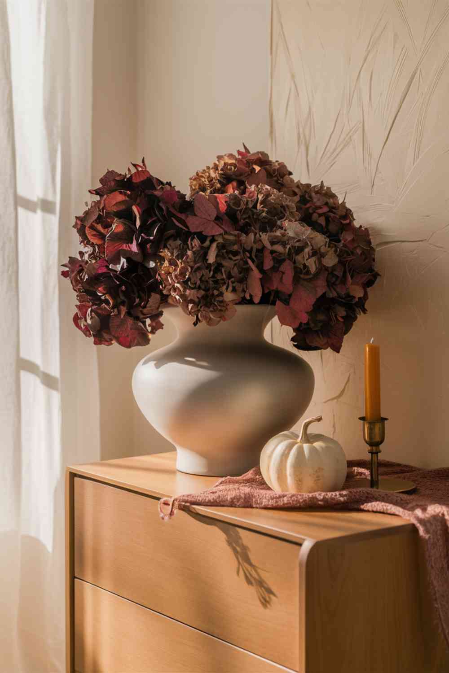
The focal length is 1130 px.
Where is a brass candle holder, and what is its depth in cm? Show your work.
Pixel: (374, 452)
Edges: (363, 416), (389, 491)
Apparent size = sqrt((389 - 363)**2 + (491 - 416)**2) = 79 px
Actual size ~ 12.2 cm
Distance from the camera = focal length * actual size / apparent size = 1130 * 12.2 / 79 = 174.5 cm
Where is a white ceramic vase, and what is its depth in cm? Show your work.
Pixel: (222, 391)
Edges: (147, 419), (303, 360)
Apparent size = sqrt((303 - 147)**2 + (419 - 360)**2) = 167 px
Actual size ~ 27.3 cm
Distance from the camera = focal length * actual size / apparent size = 1130 * 27.3 / 167 = 184.7 cm
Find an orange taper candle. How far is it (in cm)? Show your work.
Pixel: (372, 382)
Edges: (371, 339), (372, 420)
Apparent size = sqrt((372 - 371)**2 + (420 - 339)**2) = 81 px
Actual size ~ 12.4 cm
Distance from the camera = focal length * actual size / apparent size = 1130 * 12.4 / 81 = 173.0 cm
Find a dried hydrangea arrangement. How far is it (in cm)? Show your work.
Pixel: (218, 253)
Edges: (70, 258), (371, 253)
Apparent size = sqrt((371 - 70)**2 + (258 - 253)**2) = 301 px
Actual size ~ 47.8 cm
Distance from the camera = focal length * actual size / apparent size = 1130 * 47.8 / 301 = 179.4 cm
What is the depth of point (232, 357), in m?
1.83
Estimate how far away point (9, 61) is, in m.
2.34
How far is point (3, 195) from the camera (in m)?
2.35
